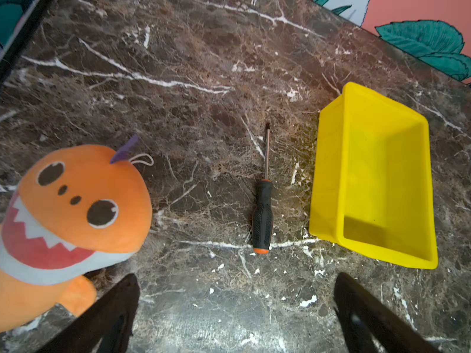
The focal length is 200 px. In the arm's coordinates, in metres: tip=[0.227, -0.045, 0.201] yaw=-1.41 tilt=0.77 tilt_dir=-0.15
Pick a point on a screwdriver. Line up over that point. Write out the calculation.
Screwdriver: at (263, 212)
Going straight down, the gripper lands at: (194, 248)
Gap right in the image ≈ 0.092 m
Gap up in the image ≈ 0.045 m
Image right, in the arm's axes = (cos(yaw), sin(yaw)) = (cos(-1.41), sin(-1.41)) = (0.160, -0.987)
Image up, in the arm's axes = (-sin(yaw), cos(yaw)) = (0.987, 0.160)
Move = gap right * image right + gap up * image up = 0.092 * (0.160, -0.987) + 0.045 * (0.987, 0.160) = (0.059, -0.084) m
Target = tip + move = (0.227, -0.045) + (0.059, -0.084) = (0.286, -0.129) m
Distance to move = sqrt(0.059^2 + (-0.084)^2) = 0.103 m
Lined up to begin with (within 0.02 m)? 0.103 >= 0.02, so no
